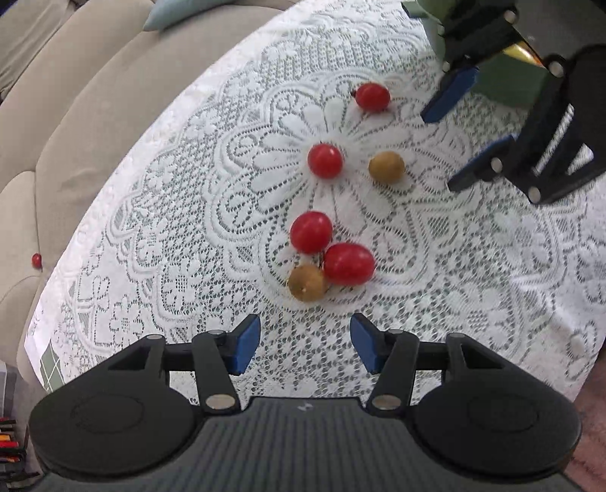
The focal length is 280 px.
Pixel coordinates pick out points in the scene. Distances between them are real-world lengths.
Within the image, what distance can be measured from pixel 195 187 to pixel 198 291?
11.1cm

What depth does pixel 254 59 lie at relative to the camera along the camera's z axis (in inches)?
12.60

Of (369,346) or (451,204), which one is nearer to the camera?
(369,346)

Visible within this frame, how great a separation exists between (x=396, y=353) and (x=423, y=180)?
160mm

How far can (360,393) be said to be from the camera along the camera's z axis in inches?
6.95

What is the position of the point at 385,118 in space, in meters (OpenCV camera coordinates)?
(0.075, -0.124, 0.233)

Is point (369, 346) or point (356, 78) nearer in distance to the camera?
point (369, 346)

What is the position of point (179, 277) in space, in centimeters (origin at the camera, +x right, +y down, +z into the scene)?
(-11.7, 2.3, 24.6)

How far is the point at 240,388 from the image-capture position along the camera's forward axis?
20.0 centimetres

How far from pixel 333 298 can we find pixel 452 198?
121 mm

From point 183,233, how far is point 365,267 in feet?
0.588

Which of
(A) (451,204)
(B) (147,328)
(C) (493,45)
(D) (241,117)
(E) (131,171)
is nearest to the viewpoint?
(C) (493,45)

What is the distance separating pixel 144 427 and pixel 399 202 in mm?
209

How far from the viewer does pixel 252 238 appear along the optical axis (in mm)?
235

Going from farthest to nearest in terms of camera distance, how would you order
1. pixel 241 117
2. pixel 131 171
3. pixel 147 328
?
pixel 131 171
pixel 241 117
pixel 147 328

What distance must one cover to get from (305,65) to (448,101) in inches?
8.41

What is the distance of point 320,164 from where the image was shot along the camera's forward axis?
21.1cm

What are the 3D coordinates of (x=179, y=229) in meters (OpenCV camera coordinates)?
(-0.125, -0.023, 0.264)

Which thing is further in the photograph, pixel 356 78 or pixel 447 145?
pixel 356 78

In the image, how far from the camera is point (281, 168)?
9.75 inches

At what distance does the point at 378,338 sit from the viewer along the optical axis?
0.113 meters

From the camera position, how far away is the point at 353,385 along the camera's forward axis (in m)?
0.180

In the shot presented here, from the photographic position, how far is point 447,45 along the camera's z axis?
122 millimetres
